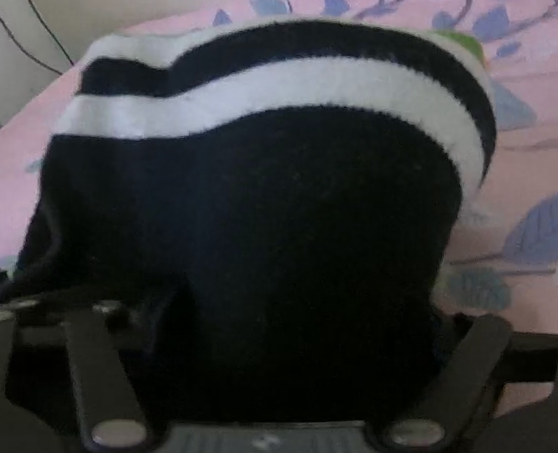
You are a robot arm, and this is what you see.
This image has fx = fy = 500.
What distance is the surface at <107, 8> from the camera at? Tell me briefly.
The range from the camera to the surface at <107, 8> is 58cm.
What distance is the surface at <10, 158> from the camera at? Tell me briefly.
The range from the camera to the surface at <10, 158> is 46cm.
What distance is the surface at <366, 11> from the camera at? Tell me briefly.
The range from the camera to the surface at <366, 11> is 37cm.
What distance is the surface at <500, 157> from the camera at? Tell me briefly.
The range from the camera to the surface at <500, 157> is 21cm.
What distance is the surface at <513, 216> from the camera at? Tell me briefly.
The range from the camera to the surface at <513, 216> is 19cm.
What distance is the surface at <539, 184> from the camera at? Tell me briefly.
The range from the camera to the surface at <539, 184> is 19cm.
How much distance separates the camera from the surface at <452, 396>? Tell me briefly.
In camera coordinates, the surface at <452, 396> has a depth of 7cm.
